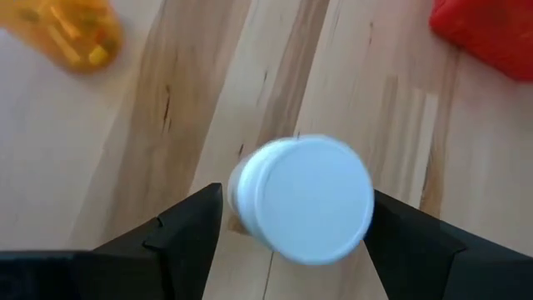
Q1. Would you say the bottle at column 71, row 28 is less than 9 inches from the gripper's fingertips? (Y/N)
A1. Y

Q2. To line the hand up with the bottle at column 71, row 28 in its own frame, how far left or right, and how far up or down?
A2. 3.9 inches to the left, 2.6 inches up

